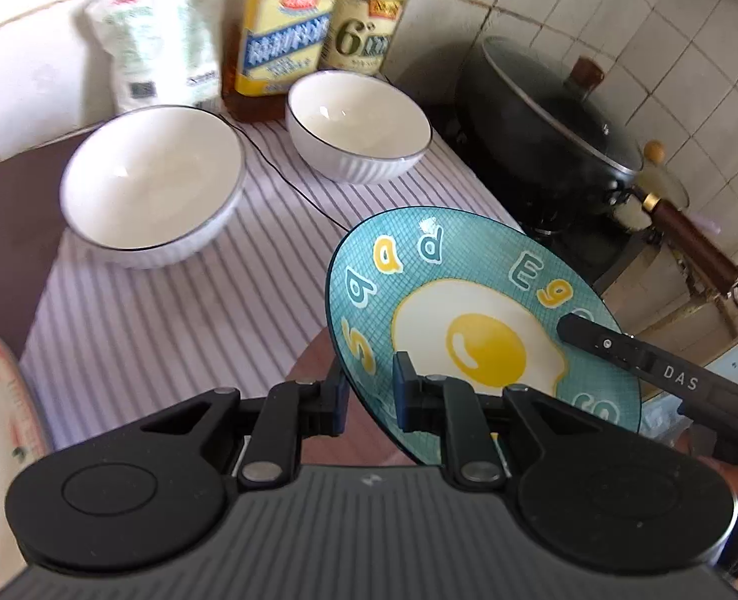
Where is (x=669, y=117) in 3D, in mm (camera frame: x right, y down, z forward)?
(763, -447, 638)

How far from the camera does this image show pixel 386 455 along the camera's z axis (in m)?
0.21

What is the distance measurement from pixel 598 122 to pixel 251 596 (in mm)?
444

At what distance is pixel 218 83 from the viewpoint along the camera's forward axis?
10.13 inches

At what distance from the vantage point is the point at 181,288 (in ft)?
0.70

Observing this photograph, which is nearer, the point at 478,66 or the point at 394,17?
the point at 394,17

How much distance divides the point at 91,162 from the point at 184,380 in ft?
0.48

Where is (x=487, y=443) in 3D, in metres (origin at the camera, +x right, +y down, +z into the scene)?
(0.024, 0.029, 0.070)

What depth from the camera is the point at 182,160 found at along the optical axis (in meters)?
0.21

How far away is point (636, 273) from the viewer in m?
0.69

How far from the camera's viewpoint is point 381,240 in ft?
0.61

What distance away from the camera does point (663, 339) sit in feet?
2.69

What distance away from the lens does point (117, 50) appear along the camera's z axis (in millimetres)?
180

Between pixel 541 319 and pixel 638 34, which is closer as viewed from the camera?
pixel 541 319

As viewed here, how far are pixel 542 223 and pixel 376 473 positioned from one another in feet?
1.33

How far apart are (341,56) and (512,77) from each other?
166mm

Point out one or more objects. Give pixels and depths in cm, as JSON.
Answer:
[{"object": "striped cloth", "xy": [175, 328], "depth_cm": 20.3}, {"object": "white bag", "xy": [155, 37], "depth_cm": 19.3}, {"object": "smaller white bowl", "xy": [360, 127], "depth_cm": 29.7}, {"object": "large white ribbed bowl", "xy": [155, 183], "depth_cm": 21.0}]

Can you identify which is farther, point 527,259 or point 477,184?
point 477,184
